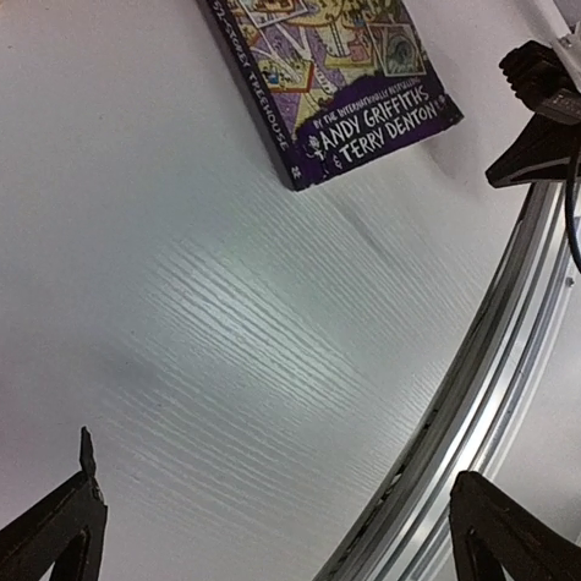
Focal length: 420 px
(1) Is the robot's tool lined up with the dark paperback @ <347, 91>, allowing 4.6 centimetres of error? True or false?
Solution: False
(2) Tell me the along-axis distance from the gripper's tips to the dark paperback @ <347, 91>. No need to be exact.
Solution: 7 inches
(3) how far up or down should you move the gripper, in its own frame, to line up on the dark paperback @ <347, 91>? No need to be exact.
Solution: 4 inches up
